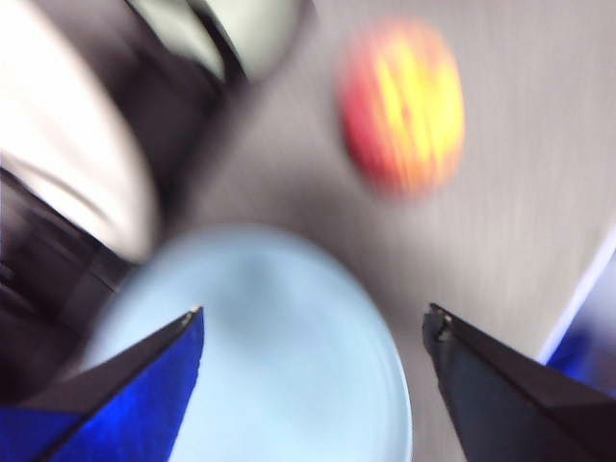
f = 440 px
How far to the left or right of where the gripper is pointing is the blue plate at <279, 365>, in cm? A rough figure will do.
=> Approximately 2 centimetres left.
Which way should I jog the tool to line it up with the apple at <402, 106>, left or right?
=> Right.
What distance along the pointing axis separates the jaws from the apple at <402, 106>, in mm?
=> 126 millimetres.
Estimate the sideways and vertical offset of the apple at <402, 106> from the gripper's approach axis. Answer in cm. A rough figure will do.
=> Move the gripper 5 centimetres right and 5 centimetres up.
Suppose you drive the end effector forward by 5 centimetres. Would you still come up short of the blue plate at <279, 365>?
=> Yes
